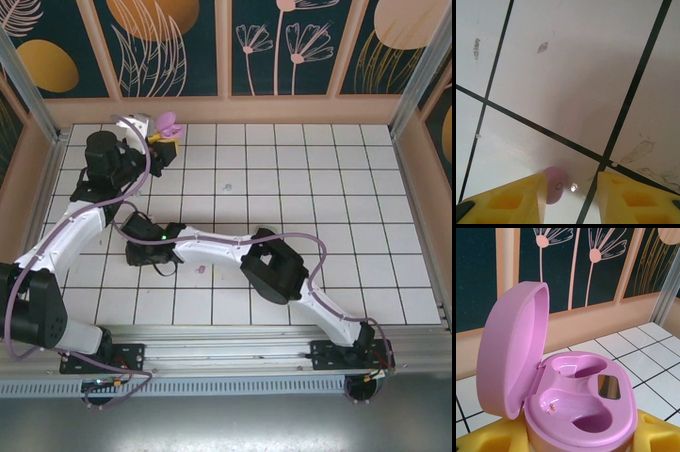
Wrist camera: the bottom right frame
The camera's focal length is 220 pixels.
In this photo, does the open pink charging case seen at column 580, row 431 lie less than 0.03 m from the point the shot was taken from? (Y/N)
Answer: N
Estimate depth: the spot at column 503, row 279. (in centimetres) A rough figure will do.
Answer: 42 cm
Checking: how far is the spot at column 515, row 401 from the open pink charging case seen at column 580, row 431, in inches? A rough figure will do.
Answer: 1 in
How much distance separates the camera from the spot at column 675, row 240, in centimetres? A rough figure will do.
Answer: 68 cm
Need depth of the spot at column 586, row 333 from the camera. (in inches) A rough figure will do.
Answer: 26 in
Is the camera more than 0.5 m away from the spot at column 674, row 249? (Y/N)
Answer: Y
